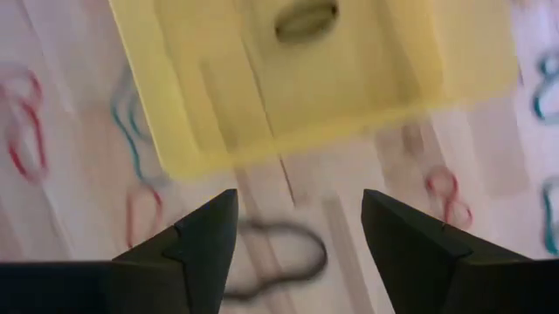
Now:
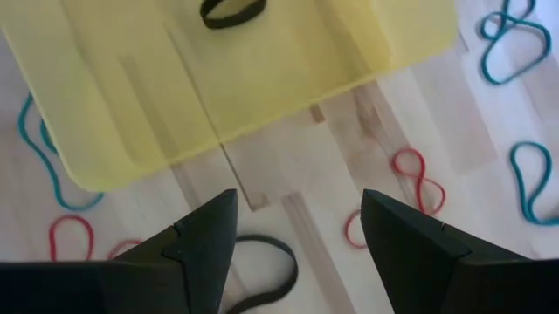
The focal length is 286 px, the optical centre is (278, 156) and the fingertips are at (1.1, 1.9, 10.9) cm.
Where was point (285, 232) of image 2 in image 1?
[320, 228]
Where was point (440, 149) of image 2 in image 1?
[475, 174]
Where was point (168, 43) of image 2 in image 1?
[241, 52]
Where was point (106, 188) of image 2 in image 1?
[180, 174]
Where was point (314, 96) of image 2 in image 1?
[366, 115]
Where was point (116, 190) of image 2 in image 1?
[186, 176]
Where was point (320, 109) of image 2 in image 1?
[369, 127]
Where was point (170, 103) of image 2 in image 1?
[237, 106]
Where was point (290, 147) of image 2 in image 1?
[336, 158]
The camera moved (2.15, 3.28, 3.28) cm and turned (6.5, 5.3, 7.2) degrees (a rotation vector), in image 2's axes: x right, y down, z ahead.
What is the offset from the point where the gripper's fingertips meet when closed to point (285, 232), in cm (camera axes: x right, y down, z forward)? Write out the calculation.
Same point in image 1: (320, 228)
Lens distortion: small
With the camera's turn undone = (320, 228) rotated by (-6.5, -5.3, -7.2) degrees = (305, 258)
Parallax in y = 258 - 232 = 26 px
Pixels from centre = 258 - 156 = 102 px
Depth = (focal length × move down - pixels from centre × move ahead) / parallax = (286 × 3.28 - 102 × 3.28) / 26 = (938.08 - 334.56) / 26 = 603.52 / 26 = 23.2 cm
Right of the camera = (x - centre x) × depth / focal length = (285 - 278) × 23.2 / 286 = 0.6 cm
Down from the camera = (y - centre y) × depth / focal length = (232 - 156) × 23.2 / 286 = 6.2 cm
Offset = (right, down, depth) - fingertips = (0.6, 6.2, 23.2) - (1.1, 1.9, 10.9) = (-0.5, 4.3, 12.3) cm
Between the fingers? no
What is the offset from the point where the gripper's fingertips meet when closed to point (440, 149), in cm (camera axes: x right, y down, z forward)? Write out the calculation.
Same point in image 1: (475, 174)
Lens distortion: small
With the camera's turn undone = (475, 174) rotated by (-6.5, -5.3, -7.2) degrees = (442, 183)
Parallax in y = 183 - 149 = 34 px
Pixels from centre = 183 - 156 = 27 px
Depth = (focal length × move down - pixels from centre × move ahead) / parallax = (286 × 3.28 - 27 × 3.28) / 34 = (938.08 - 88.56) / 34 = 849.52 / 34 = 25.0 cm
Right of the camera = (x - centre x) × depth / focal length = (440 - 278) × 25.0 / 286 = 14.2 cm
Down from the camera = (y - centre y) × depth / focal length = (149 - 156) × 25.0 / 286 = -0.6 cm
Offset = (right, down, depth) - fingertips = (14.2, -0.6, 25.0) - (1.1, 1.9, 10.9) = (13.1, -2.5, 14.1) cm
Between the fingers? no
